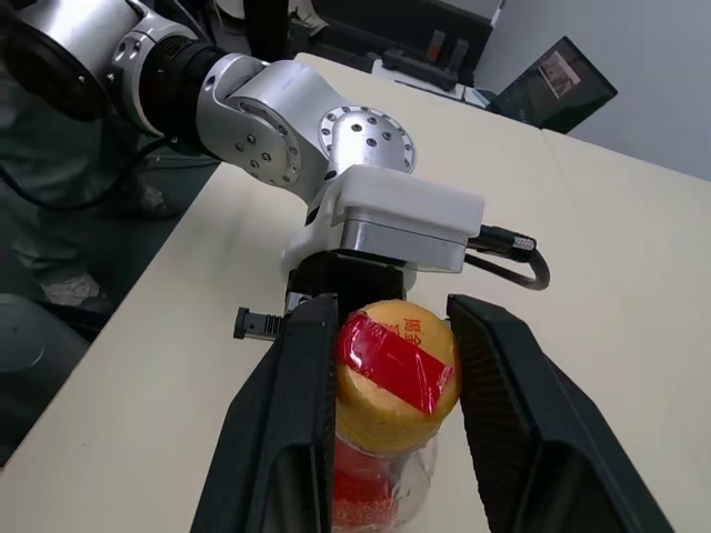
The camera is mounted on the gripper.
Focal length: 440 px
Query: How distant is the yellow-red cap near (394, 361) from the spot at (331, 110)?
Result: 17.4 cm
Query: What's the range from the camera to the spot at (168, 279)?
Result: 30.1 cm
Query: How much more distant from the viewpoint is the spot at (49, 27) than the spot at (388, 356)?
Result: 13.2 cm
